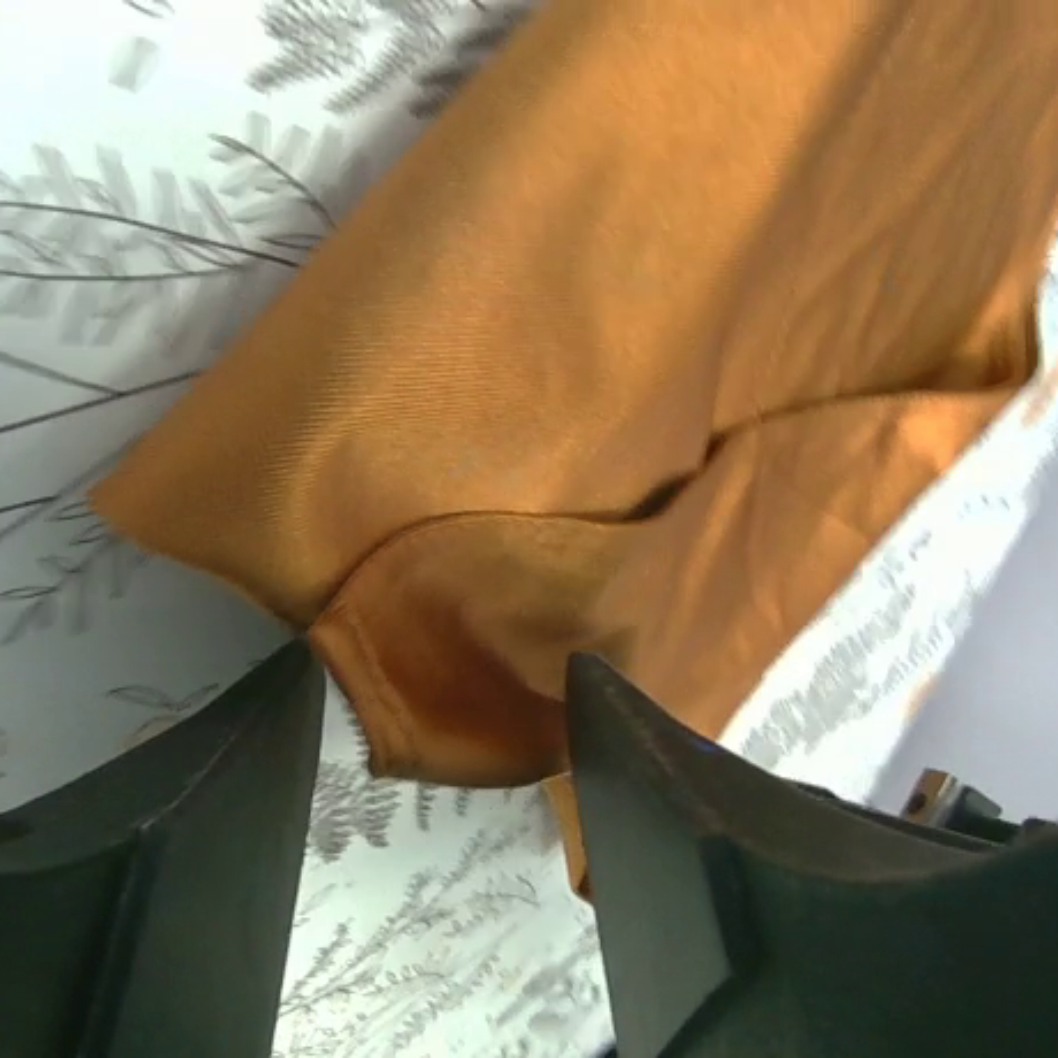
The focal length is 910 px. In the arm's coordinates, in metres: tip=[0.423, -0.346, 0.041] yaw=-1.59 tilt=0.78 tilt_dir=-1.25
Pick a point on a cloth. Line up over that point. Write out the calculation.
Cloth: at (675, 311)
Where the gripper would land: (417, 652)
Gap right in the picture ≈ 0.058 m
Gap up in the picture ≈ 0.045 m
Picture right, in the arm's axes = (cos(yaw), sin(yaw)) = (cos(-1.59), sin(-1.59)) = (-0.019, -1.000)
Picture up, in the arm's axes = (-sin(yaw), cos(yaw)) = (1.000, -0.019)
Move = gap right × picture right + gap up × picture up = 0.058 × (-0.019, -1.000) + 0.045 × (1.000, -0.019) = (0.044, -0.059) m
Goal = tip + move = (0.423, -0.346) + (0.044, -0.059) = (0.467, -0.405) m
Distance to move = √(0.044² + (-0.059)²) = 0.074 m
Lined up before the move (within 0.02 m)? 0.074 ≥ 0.02, so no
